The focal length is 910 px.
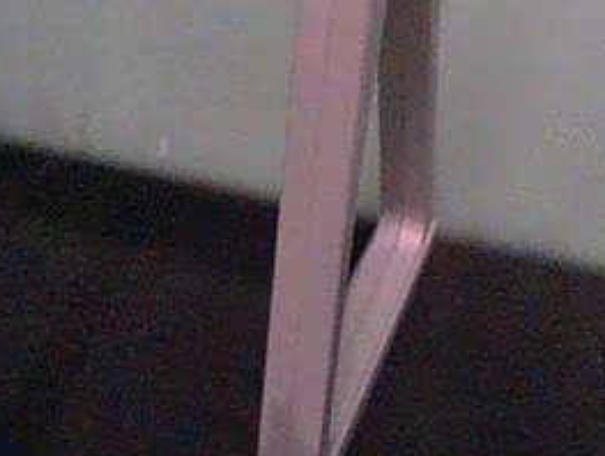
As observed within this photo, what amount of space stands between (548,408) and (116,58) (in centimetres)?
26.7

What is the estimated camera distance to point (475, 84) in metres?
0.392

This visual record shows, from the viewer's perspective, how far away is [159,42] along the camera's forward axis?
443mm

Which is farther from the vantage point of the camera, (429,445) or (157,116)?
(157,116)

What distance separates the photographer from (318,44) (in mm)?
247

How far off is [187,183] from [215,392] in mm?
151

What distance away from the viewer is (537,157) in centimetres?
40.2

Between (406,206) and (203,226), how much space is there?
0.332 feet

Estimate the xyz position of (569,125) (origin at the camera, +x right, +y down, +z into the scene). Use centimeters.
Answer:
(11.5, -4.4, 38.9)

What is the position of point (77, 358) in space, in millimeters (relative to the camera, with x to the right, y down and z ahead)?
(-90, 52, 366)

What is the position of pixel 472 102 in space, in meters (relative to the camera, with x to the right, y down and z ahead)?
(0.075, -0.055, 0.397)

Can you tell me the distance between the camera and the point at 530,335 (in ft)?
1.238

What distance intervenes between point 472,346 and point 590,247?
87 mm

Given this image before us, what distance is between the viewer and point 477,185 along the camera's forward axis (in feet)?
1.372

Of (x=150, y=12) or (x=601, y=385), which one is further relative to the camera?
(x=150, y=12)

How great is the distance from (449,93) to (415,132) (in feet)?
0.123

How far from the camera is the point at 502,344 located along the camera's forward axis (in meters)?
0.373

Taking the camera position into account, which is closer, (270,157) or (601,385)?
(601,385)

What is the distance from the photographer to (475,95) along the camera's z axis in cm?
39.5

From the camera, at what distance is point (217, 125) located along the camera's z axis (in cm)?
45.9

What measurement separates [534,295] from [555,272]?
0.021 meters
